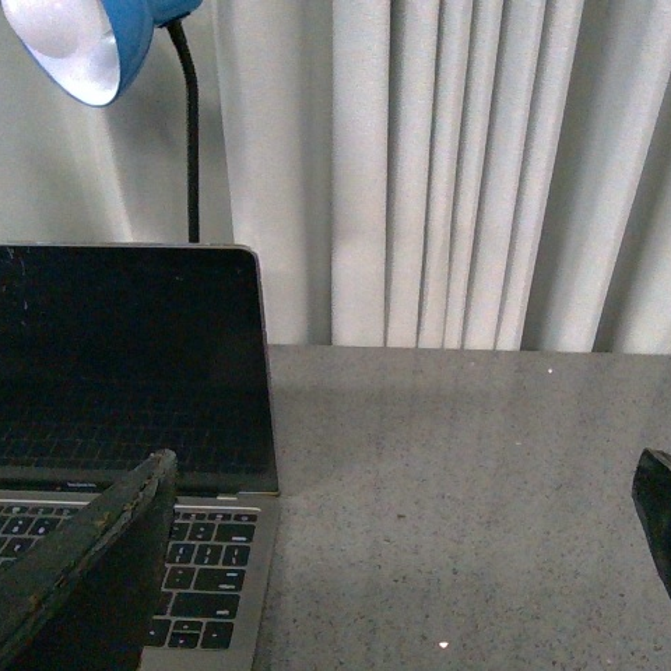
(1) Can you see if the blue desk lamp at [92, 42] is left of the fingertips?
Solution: yes
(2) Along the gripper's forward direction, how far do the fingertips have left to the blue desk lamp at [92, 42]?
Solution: About 326 mm along the axis.
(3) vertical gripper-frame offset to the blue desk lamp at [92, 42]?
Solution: 59 mm up relative to the gripper axis.
